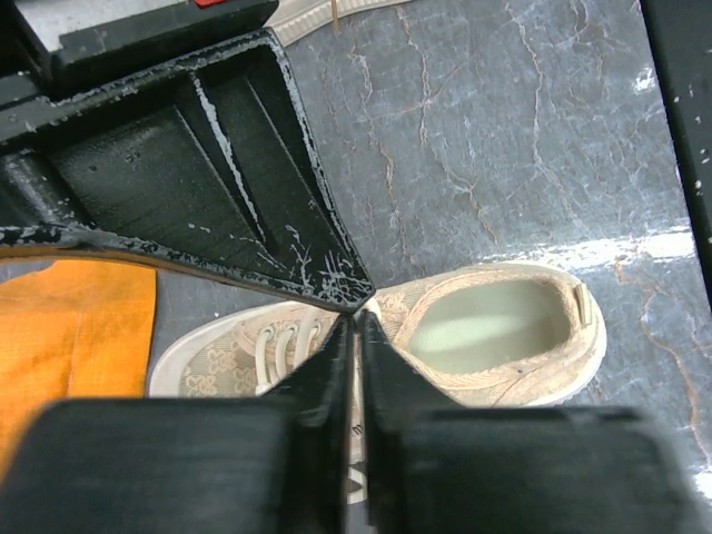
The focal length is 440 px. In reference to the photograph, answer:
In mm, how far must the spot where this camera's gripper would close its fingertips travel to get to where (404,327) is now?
49

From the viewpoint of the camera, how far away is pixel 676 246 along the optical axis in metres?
0.237

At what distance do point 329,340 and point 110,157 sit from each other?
6.8cm

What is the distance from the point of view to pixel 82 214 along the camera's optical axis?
0.290 ft

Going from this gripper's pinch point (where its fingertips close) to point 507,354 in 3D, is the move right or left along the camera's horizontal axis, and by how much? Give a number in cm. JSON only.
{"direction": "right", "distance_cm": 7.0}

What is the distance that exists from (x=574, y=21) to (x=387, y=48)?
0.123 meters

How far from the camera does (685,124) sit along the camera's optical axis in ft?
0.814

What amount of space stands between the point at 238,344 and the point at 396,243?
0.113m

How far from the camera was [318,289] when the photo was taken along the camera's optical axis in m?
0.127

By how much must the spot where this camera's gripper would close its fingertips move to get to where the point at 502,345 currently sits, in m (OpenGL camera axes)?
(0.069, -0.018, -0.059)

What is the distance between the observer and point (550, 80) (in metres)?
0.275

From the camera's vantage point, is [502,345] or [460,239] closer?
[502,345]

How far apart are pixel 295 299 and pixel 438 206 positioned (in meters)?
0.170

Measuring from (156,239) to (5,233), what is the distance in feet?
0.093

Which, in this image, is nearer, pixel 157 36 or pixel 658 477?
pixel 658 477

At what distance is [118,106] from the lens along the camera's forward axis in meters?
0.089

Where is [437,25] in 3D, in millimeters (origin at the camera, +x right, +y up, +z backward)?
(53, 171, -304)

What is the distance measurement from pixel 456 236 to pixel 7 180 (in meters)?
0.226

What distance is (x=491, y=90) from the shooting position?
0.929ft

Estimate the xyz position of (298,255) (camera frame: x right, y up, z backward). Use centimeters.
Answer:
(-1.8, 0.4, -12.3)

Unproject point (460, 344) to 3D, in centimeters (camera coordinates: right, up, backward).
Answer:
(4.7, -3.7, -21.3)

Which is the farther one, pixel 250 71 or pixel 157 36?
pixel 250 71

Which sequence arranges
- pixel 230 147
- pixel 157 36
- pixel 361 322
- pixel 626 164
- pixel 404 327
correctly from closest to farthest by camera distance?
1. pixel 157 36
2. pixel 230 147
3. pixel 361 322
4. pixel 404 327
5. pixel 626 164

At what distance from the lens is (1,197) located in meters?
0.079

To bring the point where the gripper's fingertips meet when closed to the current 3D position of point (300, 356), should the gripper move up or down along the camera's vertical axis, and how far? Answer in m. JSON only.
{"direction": "down", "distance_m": 0.024}

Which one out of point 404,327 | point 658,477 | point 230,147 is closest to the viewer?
point 658,477

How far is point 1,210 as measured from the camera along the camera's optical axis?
7.9 cm
